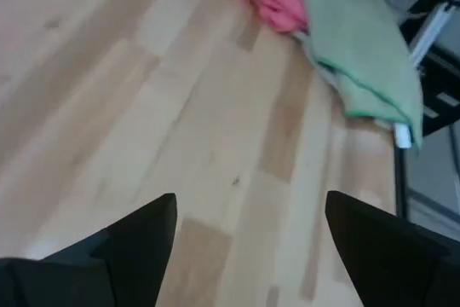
Relative to where the gripper currently aims, the towel at (353, 43) lies 0.18 meters right and 0.07 meters up.
The approach-axis offset between the TCP and the towel at (353, 43) is 0.33 meters.
